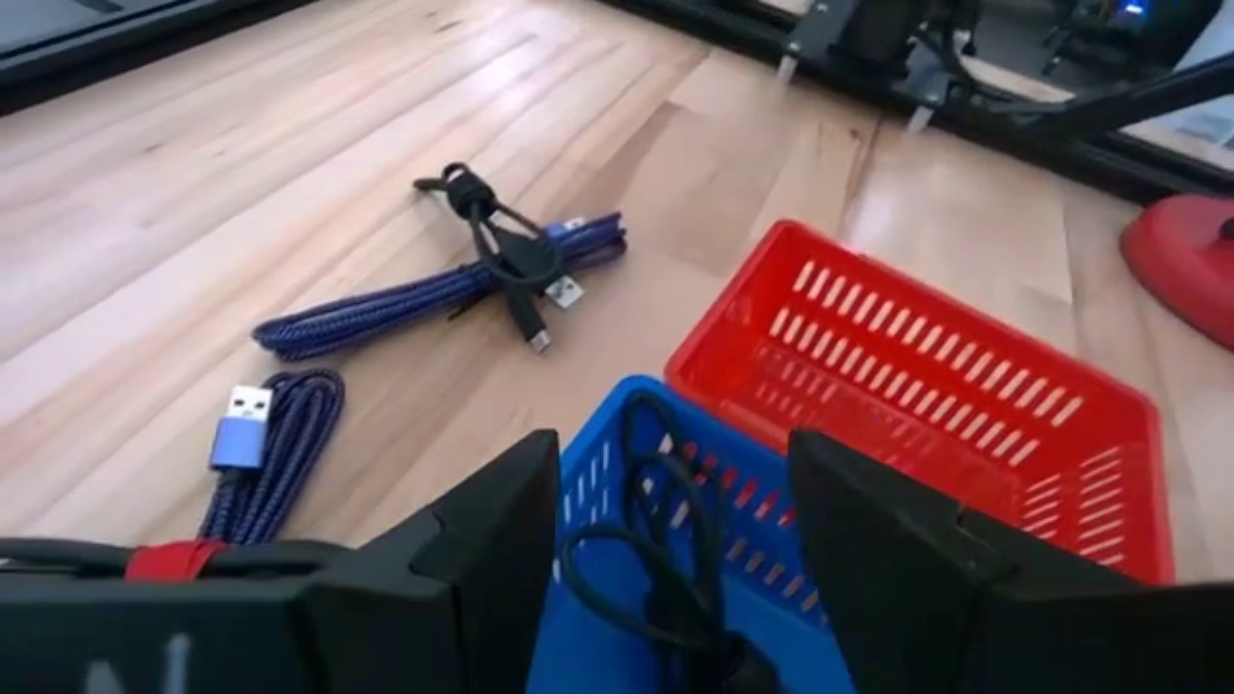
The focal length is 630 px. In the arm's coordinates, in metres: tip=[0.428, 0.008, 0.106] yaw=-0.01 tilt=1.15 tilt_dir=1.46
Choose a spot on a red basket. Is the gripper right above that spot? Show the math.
Red basket: at (830, 347)
Where the gripper would land: (580, 672)
Offset right in the picture ~ 0.099 m
Offset up in the picture ~ 0.130 m
Picture right, in the arm's axes = (cos(yaw), sin(yaw)) = (cos(-0.01), sin(-0.01)) = (1.000, -0.010)
Picture up, in the arm's axes = (-sin(yaw), cos(yaw)) = (0.010, 1.000)
Move = offset right * picture right + offset up * picture up = 0.099 * (1.000, -0.010) + 0.130 * (0.010, 1.000) = (0.100, 0.129) m
Target = tip + move = (0.428, 0.008) + (0.100, 0.129) = (0.528, 0.137) m
Distance to move = sqrt(0.100**2 + 0.129**2) = 0.163 m
Lined up (within 0.02 m)? 0.163 >= 0.02, so no
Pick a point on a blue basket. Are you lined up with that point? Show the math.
Blue basket: at (592, 658)
Where the gripper would land: (580, 672)
Offset right in the picture ~ 0.004 m
Offset up in the picture ~ 0.004 m
Picture right, in the arm's axes = (cos(yaw), sin(yaw)) = (cos(-0.01), sin(-0.01)) = (1.000, -0.010)
Picture up, in the arm's axes = (-sin(yaw), cos(yaw)) = (0.010, 1.000)
Move = offset right * picture right + offset up * picture up = 0.004 * (1.000, -0.010) + 0.004 * (0.010, 1.000) = (0.004, 0.004) m
Target = tip + move = (0.428, 0.008) + (0.004, 0.004) = (0.432, 0.012) m
Distance to move = sqrt(0.004**2 + 0.004**2) = 0.006 m
Lined up (within 0.02 m)? 0.006 < 0.02, so yes
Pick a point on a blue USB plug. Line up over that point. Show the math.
Blue USB plug: at (241, 425)
Where the gripper would land: (580, 672)
Offset right in the picture ~ -0.116 m
Offset up in the picture ~ 0.060 m
Picture right, in the arm's axes = (cos(yaw), sin(yaw)) = (cos(-0.01), sin(-0.01)) = (1.000, -0.010)
Picture up, in the arm's axes = (-sin(yaw), cos(yaw)) = (0.010, 1.000)
Move = offset right * picture right + offset up * picture up = -0.116 * (1.000, -0.010) + 0.060 * (0.010, 1.000) = (-0.115, 0.061) m
Target = tip + move = (0.428, 0.008) + (-0.115, 0.061) = (0.313, 0.069) m
Distance to move = sqrt((-0.115)**2 + 0.061**2) = 0.130 m
Already lined up (within 0.02 m)? 0.130 >= 0.02, so no
